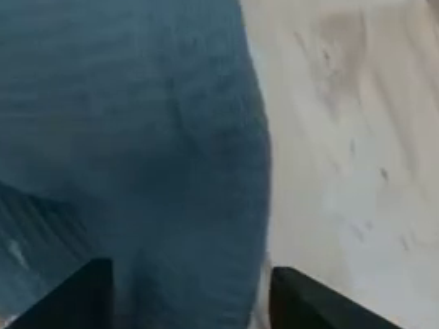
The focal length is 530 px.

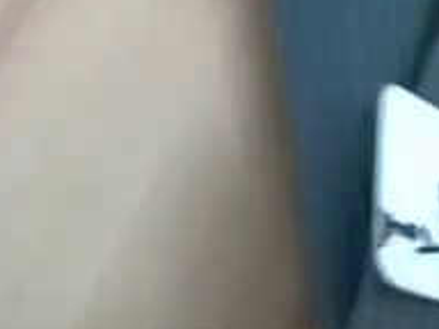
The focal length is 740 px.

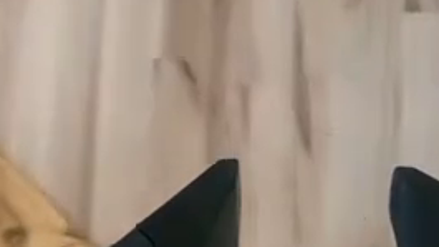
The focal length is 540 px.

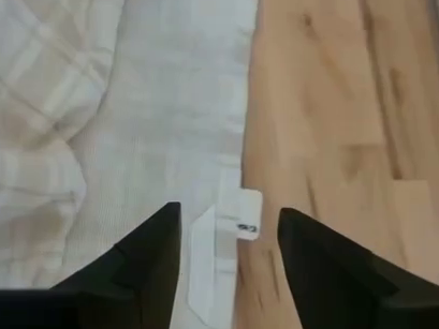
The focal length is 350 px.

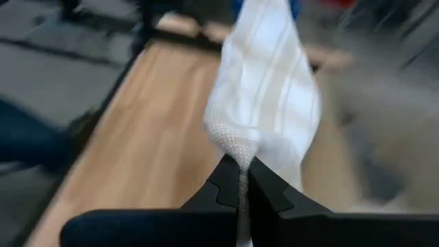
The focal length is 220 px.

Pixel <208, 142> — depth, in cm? 52.6 centimeters, roughly.
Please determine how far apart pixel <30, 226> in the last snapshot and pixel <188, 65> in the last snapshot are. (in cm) approx 53.3 centimeters
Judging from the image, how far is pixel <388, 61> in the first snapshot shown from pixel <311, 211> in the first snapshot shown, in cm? That's roughly 5.1 centimeters.
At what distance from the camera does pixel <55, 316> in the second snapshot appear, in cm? I'd estimate 12.7 centimeters.
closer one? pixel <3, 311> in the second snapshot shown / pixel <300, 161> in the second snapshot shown Going with pixel <3, 311> in the second snapshot shown.
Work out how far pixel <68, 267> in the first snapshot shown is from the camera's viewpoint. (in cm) It's roughly 12.6 centimeters from the lens.
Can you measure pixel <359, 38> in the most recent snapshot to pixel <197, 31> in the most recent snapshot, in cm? Close to 330.5 centimeters.
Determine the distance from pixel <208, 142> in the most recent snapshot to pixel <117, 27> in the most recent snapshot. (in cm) Straight line: 50.7 centimeters.
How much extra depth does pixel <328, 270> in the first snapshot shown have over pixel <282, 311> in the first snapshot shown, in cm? Estimated 3.5 centimeters.
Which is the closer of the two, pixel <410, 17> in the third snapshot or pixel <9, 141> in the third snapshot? Should be pixel <410, 17> in the third snapshot.
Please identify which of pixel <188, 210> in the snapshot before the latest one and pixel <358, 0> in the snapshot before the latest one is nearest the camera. Pixel <188, 210> in the snapshot before the latest one is closer to the camera.
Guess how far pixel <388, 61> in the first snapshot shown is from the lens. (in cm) Maybe 15.9 centimeters.
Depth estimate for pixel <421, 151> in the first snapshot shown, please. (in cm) It's 14.8 centimeters away.
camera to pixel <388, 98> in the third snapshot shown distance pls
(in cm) The camera is 33.1 centimeters from pixel <388, 98> in the third snapshot shown.
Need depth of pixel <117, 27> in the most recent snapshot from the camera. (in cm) Pixel <117, 27> in the most recent snapshot sits about 71.6 centimeters away.
